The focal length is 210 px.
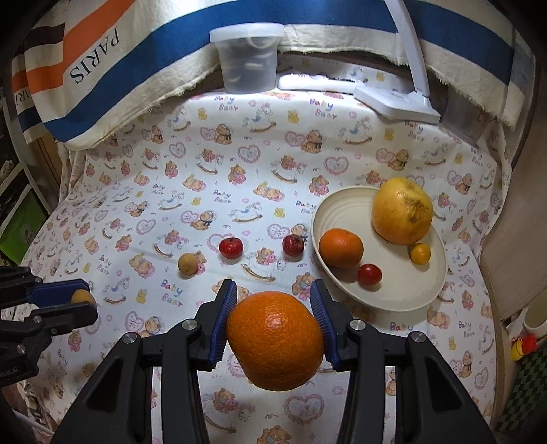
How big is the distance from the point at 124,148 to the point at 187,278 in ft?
1.042

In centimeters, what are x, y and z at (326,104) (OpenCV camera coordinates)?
(6.8, -16.0, 22.7)

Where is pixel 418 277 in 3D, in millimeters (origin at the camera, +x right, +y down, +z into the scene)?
(184, 60, 216)

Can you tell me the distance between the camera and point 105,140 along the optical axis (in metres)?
0.312

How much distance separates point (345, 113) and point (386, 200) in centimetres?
12.1

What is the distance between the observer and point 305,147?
0.910 feet

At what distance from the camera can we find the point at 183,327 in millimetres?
74

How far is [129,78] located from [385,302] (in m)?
0.449

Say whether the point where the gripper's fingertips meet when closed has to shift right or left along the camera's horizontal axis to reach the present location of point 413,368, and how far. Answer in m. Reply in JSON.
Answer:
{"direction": "right", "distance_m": 0.048}

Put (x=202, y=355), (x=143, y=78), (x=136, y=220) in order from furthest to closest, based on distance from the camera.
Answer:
(x=136, y=220), (x=143, y=78), (x=202, y=355)

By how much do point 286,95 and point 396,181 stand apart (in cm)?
18.0

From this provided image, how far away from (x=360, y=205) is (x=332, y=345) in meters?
0.255

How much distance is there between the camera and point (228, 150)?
1.002ft

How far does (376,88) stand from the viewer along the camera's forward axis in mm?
228

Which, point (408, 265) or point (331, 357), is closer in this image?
point (331, 357)

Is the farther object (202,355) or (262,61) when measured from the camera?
(262,61)

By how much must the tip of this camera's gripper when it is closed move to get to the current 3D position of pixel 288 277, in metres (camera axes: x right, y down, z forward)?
(0.015, 0.016, 0.098)

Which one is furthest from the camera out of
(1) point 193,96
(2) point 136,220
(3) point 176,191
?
(3) point 176,191

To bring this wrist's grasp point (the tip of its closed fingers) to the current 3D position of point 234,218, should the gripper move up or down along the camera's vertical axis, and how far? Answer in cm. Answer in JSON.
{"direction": "up", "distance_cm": 5.3}

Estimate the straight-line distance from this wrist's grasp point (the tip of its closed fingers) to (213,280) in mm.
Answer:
119

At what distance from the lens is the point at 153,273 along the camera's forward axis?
22.6cm

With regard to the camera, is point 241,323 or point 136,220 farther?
point 136,220

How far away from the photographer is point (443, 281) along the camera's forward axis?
184 mm

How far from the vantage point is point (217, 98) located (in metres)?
0.246

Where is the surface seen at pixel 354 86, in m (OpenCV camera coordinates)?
(0.121, -0.217, 0.244)

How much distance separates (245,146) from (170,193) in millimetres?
152

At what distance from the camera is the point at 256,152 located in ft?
0.984
